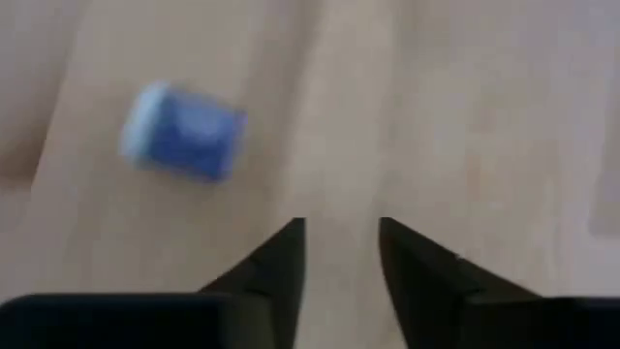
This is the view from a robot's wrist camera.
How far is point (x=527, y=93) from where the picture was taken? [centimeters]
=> around 17.8 cm
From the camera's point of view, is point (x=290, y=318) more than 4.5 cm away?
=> yes
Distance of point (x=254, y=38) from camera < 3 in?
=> no
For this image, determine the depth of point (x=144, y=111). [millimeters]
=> around 104 mm
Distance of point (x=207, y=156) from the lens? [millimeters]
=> around 112 mm
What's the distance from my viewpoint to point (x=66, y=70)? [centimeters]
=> around 12.4 cm
